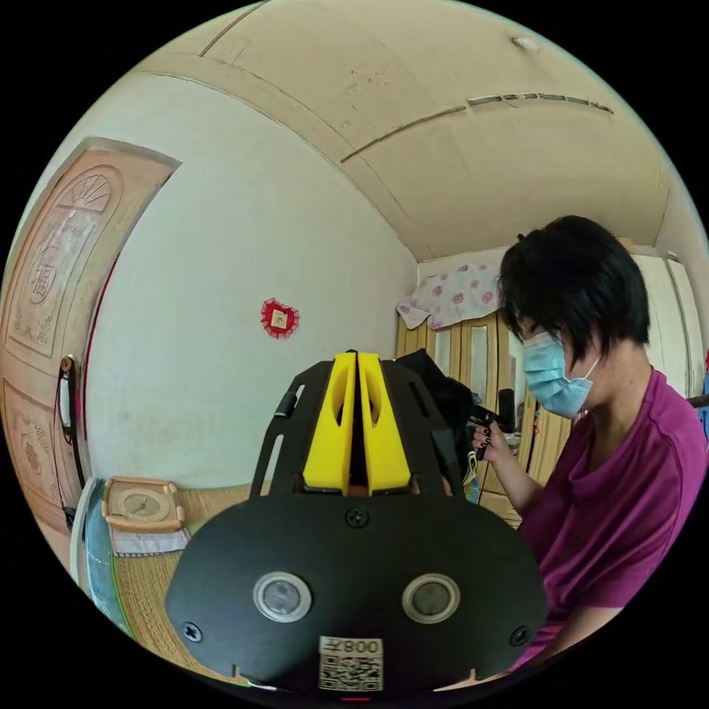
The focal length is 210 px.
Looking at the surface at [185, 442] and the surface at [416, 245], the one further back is the surface at [416, 245].
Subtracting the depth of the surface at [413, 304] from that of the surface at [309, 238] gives -3.6 ft.
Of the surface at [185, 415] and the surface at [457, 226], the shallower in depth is the surface at [185, 415].
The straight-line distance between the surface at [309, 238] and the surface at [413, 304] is 5.5 ft.
